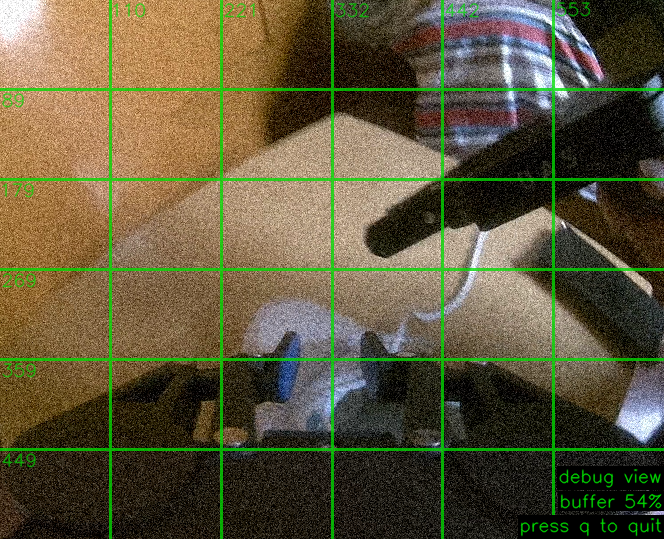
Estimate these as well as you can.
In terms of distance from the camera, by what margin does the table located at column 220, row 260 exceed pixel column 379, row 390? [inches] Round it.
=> 9
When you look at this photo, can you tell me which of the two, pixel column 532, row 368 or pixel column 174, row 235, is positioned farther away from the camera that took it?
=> pixel column 174, row 235
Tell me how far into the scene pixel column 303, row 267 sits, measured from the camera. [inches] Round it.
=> 12
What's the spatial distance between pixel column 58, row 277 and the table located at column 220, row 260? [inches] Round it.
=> 9
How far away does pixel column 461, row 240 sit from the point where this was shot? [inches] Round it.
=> 12
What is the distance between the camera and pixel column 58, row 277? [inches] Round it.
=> 12
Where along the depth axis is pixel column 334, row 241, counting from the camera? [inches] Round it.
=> 12
